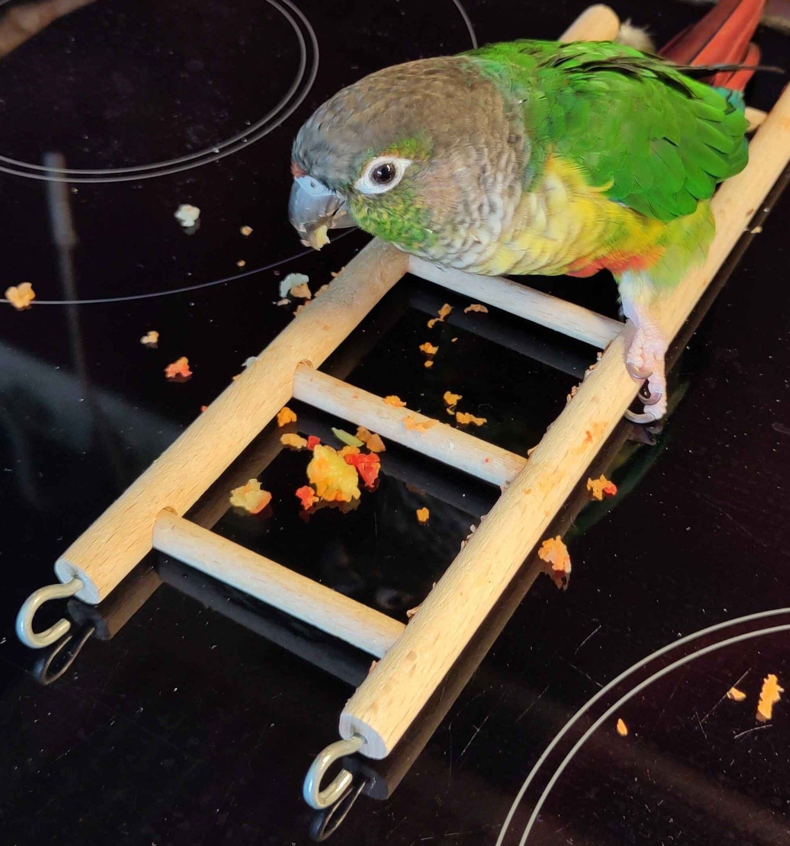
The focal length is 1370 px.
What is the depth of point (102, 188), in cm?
41.9
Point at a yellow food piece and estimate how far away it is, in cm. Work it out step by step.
Position in the image: (332, 475)
Edge pixels: (314, 449), (349, 501)
Size in pixels = sqrt((349 - 314)^2 + (501 - 449)^2) = 63 px
Real size ≈ 1.6 cm
Distance from the camera = focal length * real size / size in pixels = 1370 * 1.6 / 63 = 34.8 cm
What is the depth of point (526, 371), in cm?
38.6
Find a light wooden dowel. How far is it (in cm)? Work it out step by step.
Position in the image: (227, 425)
Edge pixels: (78, 595), (395, 250)
Size in pixels = sqrt((395 - 78)^2 + (595 - 250)^2) = 469 px
Real size ≈ 12.0 cm
Distance from the camera = focal length * real size / size in pixels = 1370 * 12.0 / 469 = 35.1 cm
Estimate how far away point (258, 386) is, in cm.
35.7
